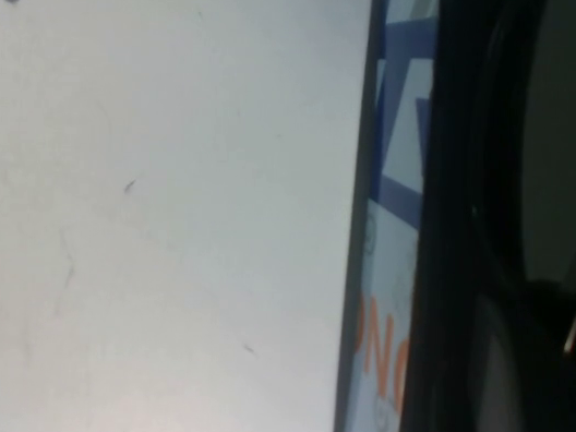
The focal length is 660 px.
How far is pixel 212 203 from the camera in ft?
0.509

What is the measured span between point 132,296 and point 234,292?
24 mm

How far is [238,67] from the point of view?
151mm

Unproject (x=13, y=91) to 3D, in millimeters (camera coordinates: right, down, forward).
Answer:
(-60, -27, 146)

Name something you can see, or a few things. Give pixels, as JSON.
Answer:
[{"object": "case", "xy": [393, 160]}, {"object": "glasses", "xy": [562, 128]}]

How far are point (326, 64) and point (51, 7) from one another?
6.2 cm

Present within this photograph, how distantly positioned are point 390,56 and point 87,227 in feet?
0.255

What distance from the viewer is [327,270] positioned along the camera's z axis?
0.161m

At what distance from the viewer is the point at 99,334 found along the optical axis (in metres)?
0.158

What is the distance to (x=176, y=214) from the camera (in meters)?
0.155

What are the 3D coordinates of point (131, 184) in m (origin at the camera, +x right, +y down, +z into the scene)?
(-0.036, -0.007, 0.152)

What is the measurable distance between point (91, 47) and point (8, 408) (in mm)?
87

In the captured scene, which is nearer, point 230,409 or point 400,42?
point 400,42

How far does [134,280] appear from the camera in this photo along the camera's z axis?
0.156 meters

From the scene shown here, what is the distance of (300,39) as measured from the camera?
0.498ft

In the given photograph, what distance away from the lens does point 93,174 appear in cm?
15.1
